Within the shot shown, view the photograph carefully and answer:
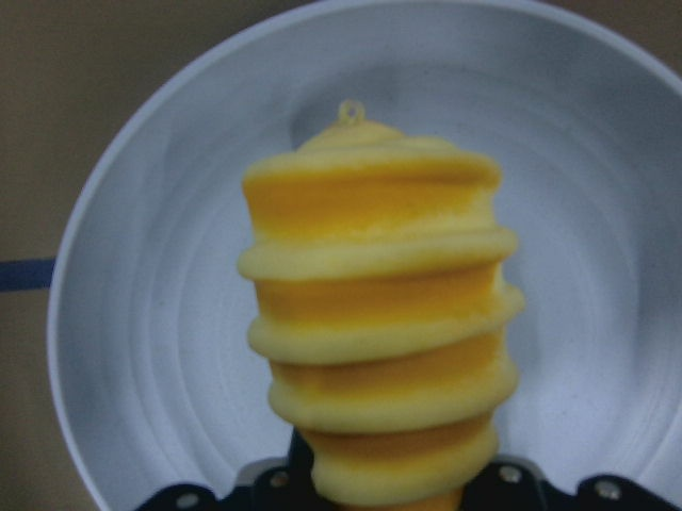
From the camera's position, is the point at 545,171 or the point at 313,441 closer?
the point at 313,441

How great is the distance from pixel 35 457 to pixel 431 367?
16.1 cm

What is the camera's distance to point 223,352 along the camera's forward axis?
15.9cm

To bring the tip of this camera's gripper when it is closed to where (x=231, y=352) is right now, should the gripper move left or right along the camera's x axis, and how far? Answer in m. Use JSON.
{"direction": "left", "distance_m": 0.048}

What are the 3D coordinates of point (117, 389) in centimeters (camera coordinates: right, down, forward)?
(-7.1, 4.2, 15.1)

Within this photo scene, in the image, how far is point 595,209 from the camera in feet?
0.469

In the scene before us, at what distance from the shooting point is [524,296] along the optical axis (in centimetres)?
15.2

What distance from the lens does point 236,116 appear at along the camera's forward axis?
0.132 m

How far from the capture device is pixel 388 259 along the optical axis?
0.296 ft

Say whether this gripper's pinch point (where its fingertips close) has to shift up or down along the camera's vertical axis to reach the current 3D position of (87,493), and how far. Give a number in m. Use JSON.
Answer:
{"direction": "down", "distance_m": 0.029}

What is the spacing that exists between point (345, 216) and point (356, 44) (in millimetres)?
54

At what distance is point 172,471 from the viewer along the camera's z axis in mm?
162

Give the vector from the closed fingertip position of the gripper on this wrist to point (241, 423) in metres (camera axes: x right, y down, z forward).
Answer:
(-0.046, -0.003, 0.005)

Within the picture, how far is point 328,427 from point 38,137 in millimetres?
126

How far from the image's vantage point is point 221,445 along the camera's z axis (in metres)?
0.166

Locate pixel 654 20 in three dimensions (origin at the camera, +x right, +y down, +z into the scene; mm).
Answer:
(85, -64, 135)

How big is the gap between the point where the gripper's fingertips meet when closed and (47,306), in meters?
0.118

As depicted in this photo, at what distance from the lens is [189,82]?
0.117m

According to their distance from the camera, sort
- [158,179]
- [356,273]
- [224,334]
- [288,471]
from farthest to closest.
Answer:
[224,334] > [158,179] > [288,471] > [356,273]

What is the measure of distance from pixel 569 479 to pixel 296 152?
0.147 m

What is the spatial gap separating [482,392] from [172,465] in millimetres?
111

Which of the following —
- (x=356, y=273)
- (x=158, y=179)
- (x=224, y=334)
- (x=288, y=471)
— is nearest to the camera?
(x=356, y=273)

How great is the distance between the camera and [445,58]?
0.126 m

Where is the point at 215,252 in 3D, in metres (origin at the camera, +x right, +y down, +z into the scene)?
(-0.040, 0.000, 0.151)

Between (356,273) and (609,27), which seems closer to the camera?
(356,273)

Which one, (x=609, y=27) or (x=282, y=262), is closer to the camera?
(x=282, y=262)
